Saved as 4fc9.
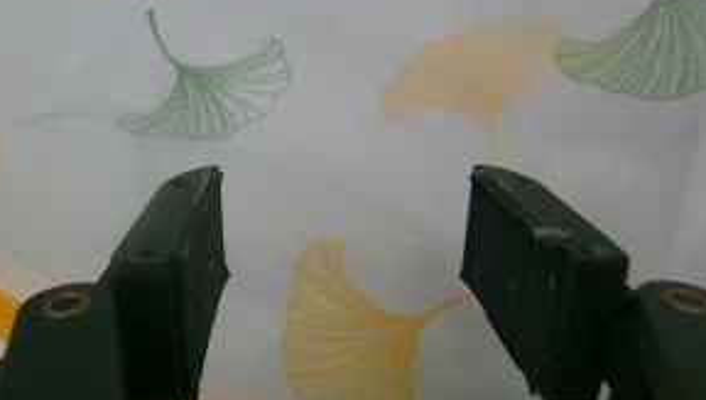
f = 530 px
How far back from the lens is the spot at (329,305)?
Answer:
5.3 inches
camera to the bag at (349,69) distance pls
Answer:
6.3 inches
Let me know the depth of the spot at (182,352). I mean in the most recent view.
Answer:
2.8 inches
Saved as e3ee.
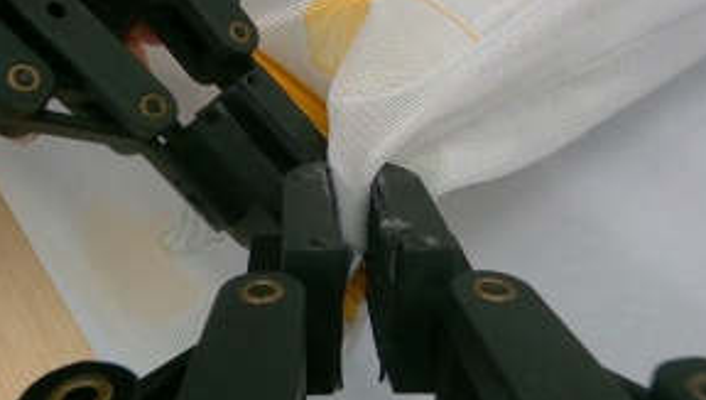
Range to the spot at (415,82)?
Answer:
4.2 inches
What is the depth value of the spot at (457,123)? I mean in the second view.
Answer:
4.6 inches
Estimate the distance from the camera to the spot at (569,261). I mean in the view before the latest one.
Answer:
2.9 inches
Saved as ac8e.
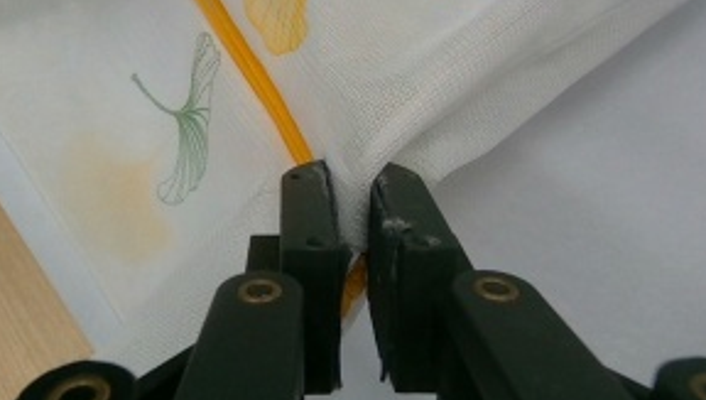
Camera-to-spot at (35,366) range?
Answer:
6.7 inches
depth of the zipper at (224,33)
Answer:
7.3 inches
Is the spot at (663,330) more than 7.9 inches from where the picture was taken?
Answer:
no
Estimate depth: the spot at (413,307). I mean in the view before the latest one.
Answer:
3.0 inches
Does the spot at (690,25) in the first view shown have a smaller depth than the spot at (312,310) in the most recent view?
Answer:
no
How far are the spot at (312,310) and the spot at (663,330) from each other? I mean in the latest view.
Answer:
4.0 inches
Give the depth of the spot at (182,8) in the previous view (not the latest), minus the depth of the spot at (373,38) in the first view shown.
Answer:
-2.1 inches
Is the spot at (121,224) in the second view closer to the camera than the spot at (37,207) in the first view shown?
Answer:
no
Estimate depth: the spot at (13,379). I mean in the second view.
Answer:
6.8 inches
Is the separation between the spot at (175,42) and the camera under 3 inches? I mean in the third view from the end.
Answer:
no
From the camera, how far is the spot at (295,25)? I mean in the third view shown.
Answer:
5.9 inches
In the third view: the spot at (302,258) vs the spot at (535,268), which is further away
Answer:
the spot at (535,268)
